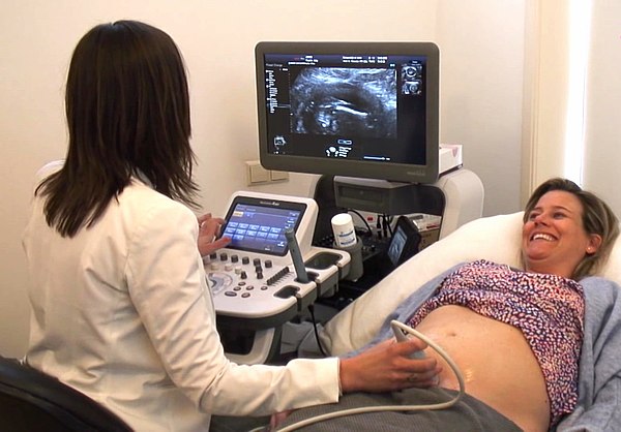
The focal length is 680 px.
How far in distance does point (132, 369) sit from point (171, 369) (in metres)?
0.08

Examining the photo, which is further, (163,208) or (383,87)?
(383,87)

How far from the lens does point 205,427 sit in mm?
1215

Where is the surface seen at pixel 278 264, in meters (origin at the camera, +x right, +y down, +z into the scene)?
(-0.08, 0.12, 1.74)

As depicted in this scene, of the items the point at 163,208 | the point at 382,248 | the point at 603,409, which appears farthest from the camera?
the point at 382,248

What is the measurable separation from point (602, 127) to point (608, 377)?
89 cm

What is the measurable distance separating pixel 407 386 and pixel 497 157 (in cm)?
152

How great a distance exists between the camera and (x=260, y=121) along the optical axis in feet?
6.75

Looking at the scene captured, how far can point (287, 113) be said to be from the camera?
203 cm

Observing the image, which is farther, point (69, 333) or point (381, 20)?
point (381, 20)

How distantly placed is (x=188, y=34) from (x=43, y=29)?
43 centimetres

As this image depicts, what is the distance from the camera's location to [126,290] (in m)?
1.06

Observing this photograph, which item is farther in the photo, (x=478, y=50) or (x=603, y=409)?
(x=478, y=50)

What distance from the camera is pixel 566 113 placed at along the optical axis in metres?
2.11

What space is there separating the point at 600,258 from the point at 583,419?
546 millimetres

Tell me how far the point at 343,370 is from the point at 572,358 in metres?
0.63

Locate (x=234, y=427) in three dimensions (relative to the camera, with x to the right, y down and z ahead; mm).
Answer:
(-155, 432, 1388)

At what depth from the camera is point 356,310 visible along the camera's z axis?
185cm

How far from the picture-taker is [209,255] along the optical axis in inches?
70.9

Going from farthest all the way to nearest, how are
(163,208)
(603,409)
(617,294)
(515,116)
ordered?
(515,116), (617,294), (603,409), (163,208)

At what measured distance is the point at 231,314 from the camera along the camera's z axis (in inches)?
58.8

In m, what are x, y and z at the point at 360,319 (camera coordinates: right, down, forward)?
(0.13, 0.28, 1.82)

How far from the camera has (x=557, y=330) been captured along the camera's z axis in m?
1.52
